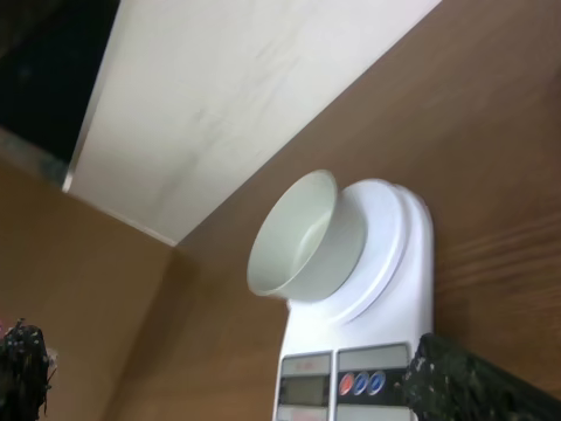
How far does the red button at pixel (347,381) lie from the point of view of this shot in cm?

27.4 cm

Work out how much the end effector should move sideways and vertically to point at the red button at pixel (347,381). Give it in cm.

right 8.2 cm; down 15.6 cm

Straight-line distance, gripper fingertips to the scale at pixel (355,331) in cm?

22.2 cm

